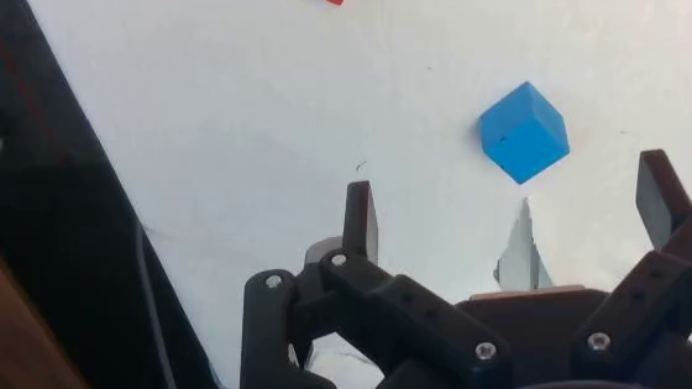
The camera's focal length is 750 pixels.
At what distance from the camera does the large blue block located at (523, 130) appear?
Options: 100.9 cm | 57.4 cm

57.4 cm

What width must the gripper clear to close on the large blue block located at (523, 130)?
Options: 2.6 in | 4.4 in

2.6 in

